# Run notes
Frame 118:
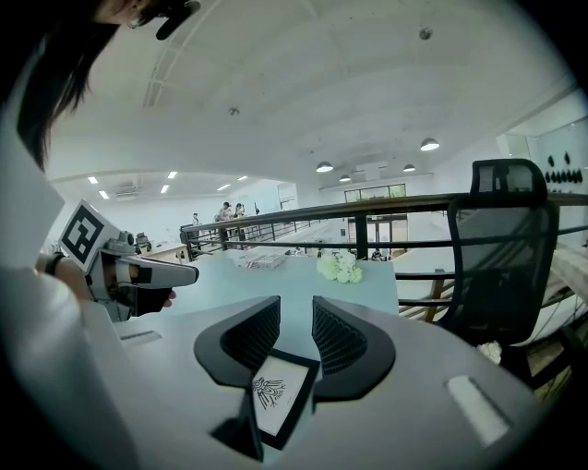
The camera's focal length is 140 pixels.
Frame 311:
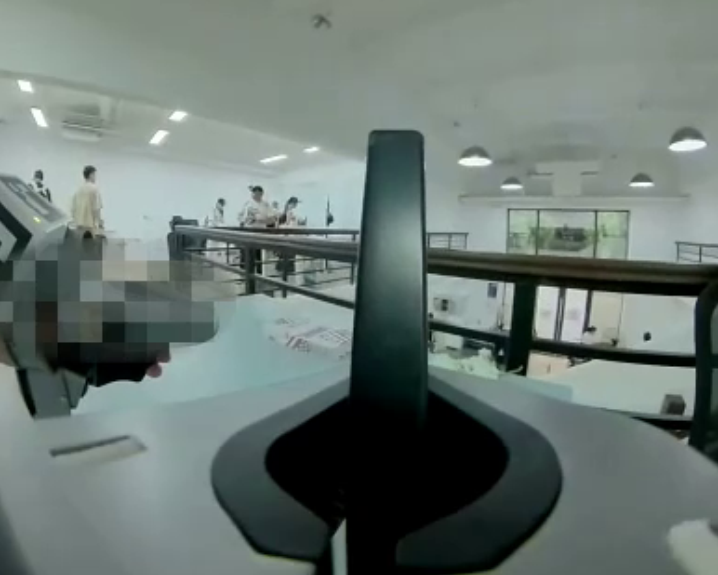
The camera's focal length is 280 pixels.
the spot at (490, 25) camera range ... 1.99 metres.
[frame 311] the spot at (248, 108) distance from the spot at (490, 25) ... 2.92 metres.
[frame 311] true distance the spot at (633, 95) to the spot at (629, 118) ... 0.62 metres.
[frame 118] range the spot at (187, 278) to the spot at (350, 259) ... 0.43 metres.
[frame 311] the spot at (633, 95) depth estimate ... 2.25 metres.
